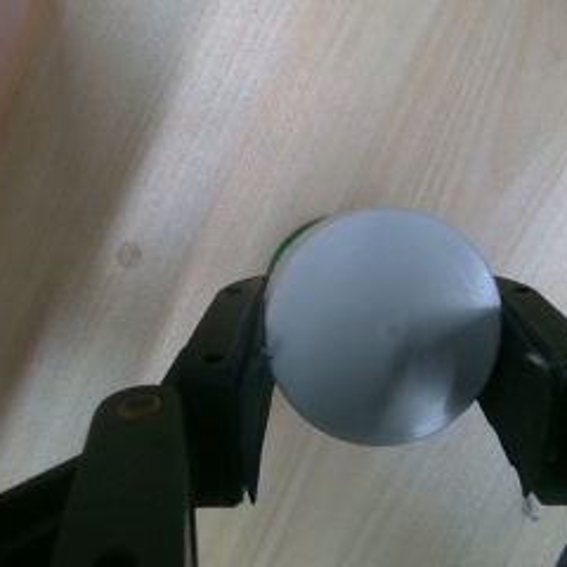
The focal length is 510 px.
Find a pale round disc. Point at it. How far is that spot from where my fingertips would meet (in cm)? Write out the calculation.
Where the fingertips would meet: pixel (367, 317), depth ~ 11.4 cm
Pale round disc: pixel (383, 301), depth ~ 8.4 cm
Ahead = object depth - fingertip depth = 8.4 - 11.4 = -3.0 cm
Right of the fingertips ~ 0.0 cm
Down from the fingertips ~ -0.5 cm
Distance = sqrt(ahead**2 + right**2 + down**2) = sqrt((-3.0)**2 + 0.0**2 + (-0.5)**2) = 3.0 cm
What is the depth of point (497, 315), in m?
0.088
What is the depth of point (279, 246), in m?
0.135
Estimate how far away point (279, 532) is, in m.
0.144
